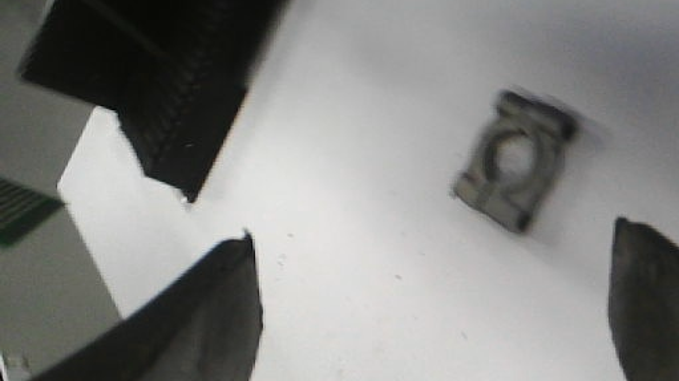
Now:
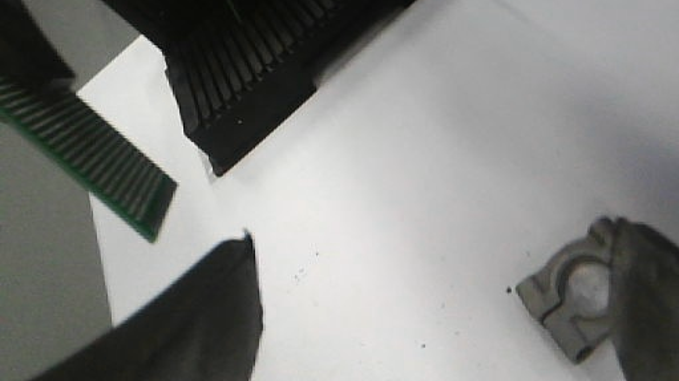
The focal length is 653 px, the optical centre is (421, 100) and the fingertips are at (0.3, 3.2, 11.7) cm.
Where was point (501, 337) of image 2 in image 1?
[458, 240]
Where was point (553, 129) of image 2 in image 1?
[446, 32]
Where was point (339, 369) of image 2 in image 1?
[336, 330]
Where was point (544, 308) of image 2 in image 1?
[477, 197]
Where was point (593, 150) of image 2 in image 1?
[484, 36]
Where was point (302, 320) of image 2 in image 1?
[294, 300]
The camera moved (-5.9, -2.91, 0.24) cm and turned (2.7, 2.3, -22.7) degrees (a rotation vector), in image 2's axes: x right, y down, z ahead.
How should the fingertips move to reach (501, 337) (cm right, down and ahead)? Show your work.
In image 1: (458, 240)
Lens distortion: small
Without the rotation = (458, 240) rotated by (-2.7, -2.3, 22.7) degrees = (369, 270)
Parallax in x = 369 - 501 = -132 px
Pixels from centre = 369 - 421 = -52 px
Depth = (focal length * move right - pixels from centre * move ahead) / parallax = (653 * (-5.9) - (-52) * 0.24) / (-132) = (-3852.7 - (-12.48)) / (-132) = -3840.22 / (-132) = 29.1 cm
Right of the camera = (x - centre x) * depth / focal length = (501 - 421) * 29.1 / 653 = 3.6 cm
Down from the camera = (y - centre y) * depth / focal length = (337 - 100) * 29.1 / 653 = 10.6 cm
Offset = (right, down, depth) - fingertips = (3.6, 10.6, 29.1) - (0.3, 3.2, 11.7) = (3.3, 7.4, 17.4) cm
Would closing now pinch that exact spot? no
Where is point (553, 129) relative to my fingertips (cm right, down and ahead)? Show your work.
In image 1: (446, 32)
Lens distortion: small
Without the rotation = (446, 32) rotated by (-2.7, -2.3, 22.7) degrees = (439, 72)
Parallax in x = 439 - 553 = -114 px
Pixels from centre = 439 - 421 = 18 px
Depth = (focal length * move right - pixels from centre * move ahead) / parallax = (653 * (-5.9) - 18 * 0.24) / (-114) = (-3852.7 - 4.32) / (-114) = -3857.02 / (-114) = 33.8 cm
Right of the camera = (x - centre x) * depth / focal length = (553 - 421) * 33.8 / 653 = 6.8 cm
Down from the camera = (y - centre y) * depth / focal length = (129 - 100) * 33.8 / 653 = 1.5 cm
Offset = (right, down, depth) - fingertips = (6.8, 1.5, 33.8) - (0.3, 3.2, 11.7) = (6.5, -1.7, 22.1) cm
Would closing now pinch that exact spot? no
